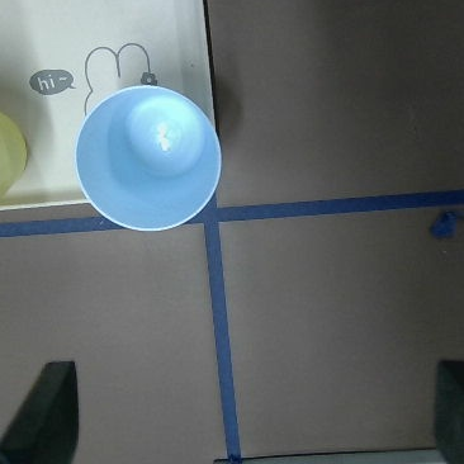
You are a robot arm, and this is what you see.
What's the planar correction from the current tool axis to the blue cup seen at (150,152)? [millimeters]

Left by 57 mm, then up by 38 mm

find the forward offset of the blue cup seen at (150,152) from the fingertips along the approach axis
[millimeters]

230 mm

